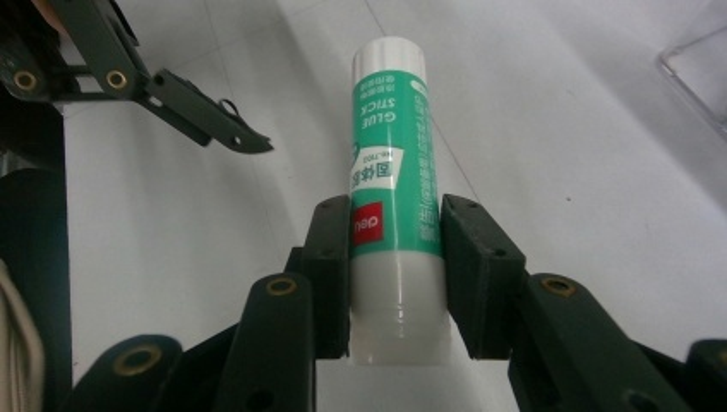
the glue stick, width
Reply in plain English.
About 0.020 m, judging by the image.
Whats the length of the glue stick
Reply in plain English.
It's 0.080 m long.
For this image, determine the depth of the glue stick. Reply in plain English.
Roughly 0.077 m from the viewpoint.
